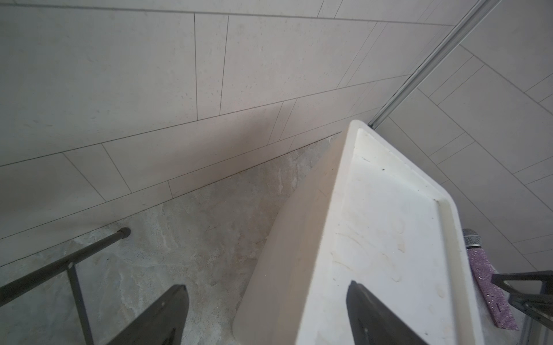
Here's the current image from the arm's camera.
Input: what's the real distance pixel column 427, row 128 to the purple glittery microphone near column 484, row 283
Output: Approximately 45.8 cm
Input: For pixel column 385, row 124 and pixel column 170, row 117, how much farther from the camera is the first?
Output: Approximately 51.6 cm
Input: What distance is the purple glittery microphone near column 484, row 283 from the camera at?
Output: Approximately 52.3 cm
Input: In this picture, how far from the camera is pixel column 190, row 238?
Output: Approximately 38.9 cm
Input: How much is the distance from pixel column 170, row 117 to pixel column 422, row 244?
Output: Approximately 35.6 cm
Input: Which sits in front relative to the camera, pixel column 422, row 244 or pixel column 77, row 36?
Output: Pixel column 77, row 36
Input: Work out how far pixel column 190, row 238 is from pixel column 195, row 96.
Output: Approximately 25.7 cm
Input: how far pixel column 77, row 36 from pixel column 385, row 124
Output: Approximately 89.0 cm
